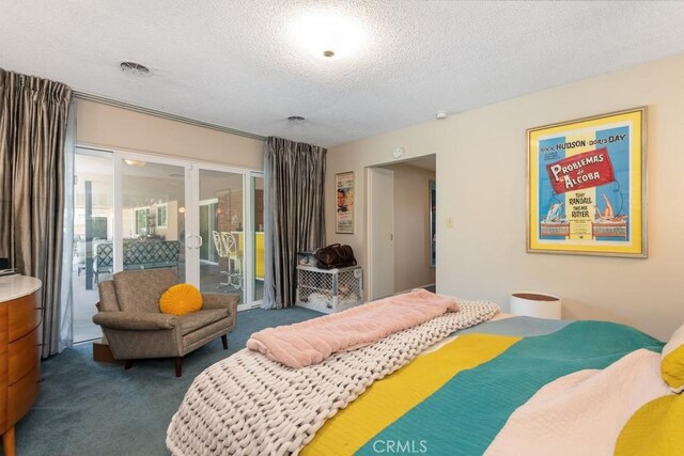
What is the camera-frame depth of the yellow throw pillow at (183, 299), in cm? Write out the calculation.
Edges: (158, 301), (203, 301)
Real span parallel to the image plane: about 40.2 cm
Span in pixels = 203 - 158 = 45 px
Focal length: about 310 px
Distance = focal length * real span / span in pixels = 310 * 40.2 / 45 = 276.9 cm
